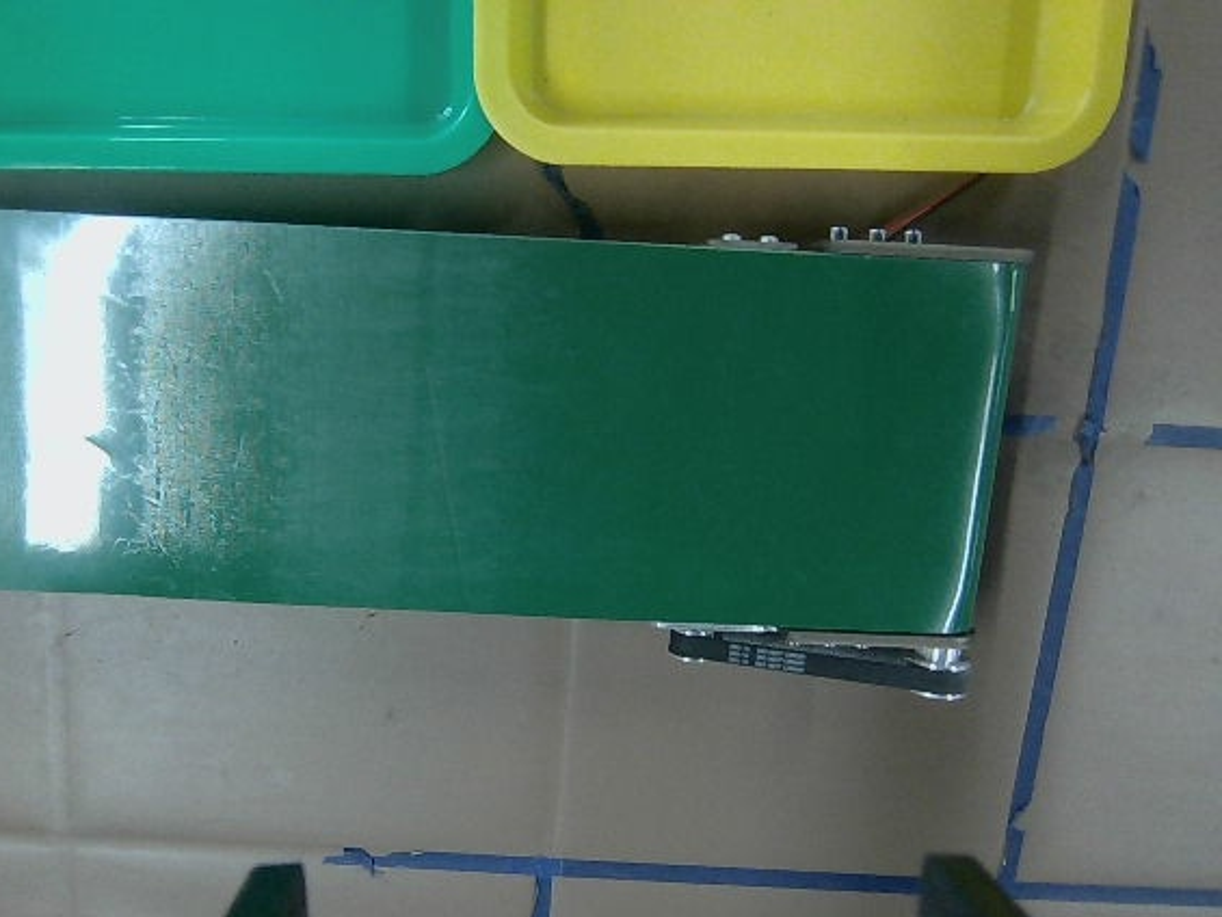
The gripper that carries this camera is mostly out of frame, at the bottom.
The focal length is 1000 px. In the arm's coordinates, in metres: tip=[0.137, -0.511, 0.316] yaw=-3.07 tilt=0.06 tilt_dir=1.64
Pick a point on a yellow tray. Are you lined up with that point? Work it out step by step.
Yellow tray: pixel (801, 85)
Where the gripper would land: (566, 569)
Error right in the image ≈ 0.104 m
Error up in the image ≈ 0.198 m
Image right, in the arm's axes = (cos(yaw), sin(yaw)) = (cos(-3.07), sin(-3.07)) = (-0.997, -0.072)
Image up, in the arm's axes = (-sin(yaw), cos(yaw)) = (0.072, -0.997)
Move = error right × image right + error up × image up = 0.104 × (-0.997, -0.072) + 0.198 × (0.072, -0.997) = (-0.089, -0.205) m
New position = tip + move = (0.137, -0.511) + (-0.089, -0.205) = (0.048, -0.716) m
Length of the move = √((-0.089)² + (-0.205)²) = 0.223 m
Lined up (within 0.02 m)? 0.223 ≥ 0.02, so no
